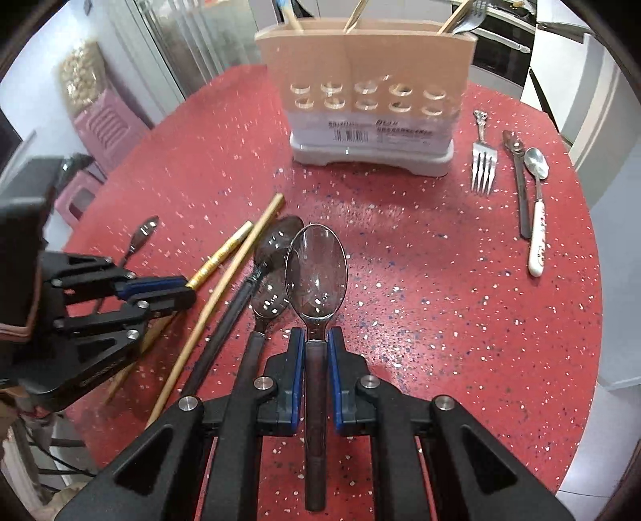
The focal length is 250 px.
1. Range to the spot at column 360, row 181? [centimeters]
I'd say 19.9 centimeters.
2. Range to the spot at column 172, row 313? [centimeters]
I'd say 15.4 centimeters.
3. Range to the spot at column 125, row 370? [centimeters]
I'd say 16.0 centimeters.
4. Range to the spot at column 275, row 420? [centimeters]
I'd say 6.4 centimeters.
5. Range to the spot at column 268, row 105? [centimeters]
I'd say 29.5 centimeters.
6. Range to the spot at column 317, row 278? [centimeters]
I'd say 12.3 centimeters.
